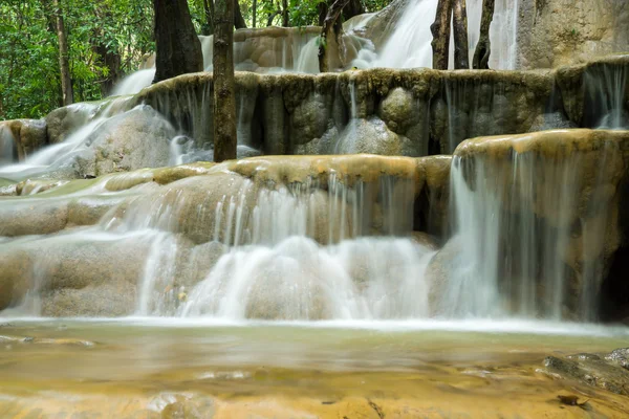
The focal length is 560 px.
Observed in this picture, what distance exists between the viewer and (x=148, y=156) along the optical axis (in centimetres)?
1027

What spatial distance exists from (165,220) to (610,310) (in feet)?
14.6

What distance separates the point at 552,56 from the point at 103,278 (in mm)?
9814

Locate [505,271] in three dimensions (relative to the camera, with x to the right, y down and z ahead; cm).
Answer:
(182, 59, 532)

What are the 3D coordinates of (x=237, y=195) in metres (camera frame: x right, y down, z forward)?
(-0.82, -0.15, 5.99)

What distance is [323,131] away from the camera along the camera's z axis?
9.73 metres

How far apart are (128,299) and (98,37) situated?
44.0ft

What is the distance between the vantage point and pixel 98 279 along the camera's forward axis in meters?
5.36

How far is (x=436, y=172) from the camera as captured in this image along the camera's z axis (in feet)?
20.0

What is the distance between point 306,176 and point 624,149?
3.02 m

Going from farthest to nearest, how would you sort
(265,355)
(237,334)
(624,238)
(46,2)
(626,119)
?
(46,2)
(626,119)
(624,238)
(237,334)
(265,355)

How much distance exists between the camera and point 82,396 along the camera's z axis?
5.73 feet

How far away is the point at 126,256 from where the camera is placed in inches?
218

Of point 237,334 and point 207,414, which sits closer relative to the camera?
point 207,414

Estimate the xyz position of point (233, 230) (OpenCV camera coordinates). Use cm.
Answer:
(-85, 22, 586)

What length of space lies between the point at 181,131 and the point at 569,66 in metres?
6.85

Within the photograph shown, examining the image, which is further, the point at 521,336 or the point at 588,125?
the point at 588,125

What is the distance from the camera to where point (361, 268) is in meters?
5.57

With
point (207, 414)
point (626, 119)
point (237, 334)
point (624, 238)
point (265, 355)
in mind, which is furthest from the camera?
point (626, 119)

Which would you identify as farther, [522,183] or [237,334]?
[522,183]

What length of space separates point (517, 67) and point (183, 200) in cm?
854

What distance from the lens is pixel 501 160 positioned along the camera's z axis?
530cm

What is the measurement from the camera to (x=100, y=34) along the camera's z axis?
58.2ft
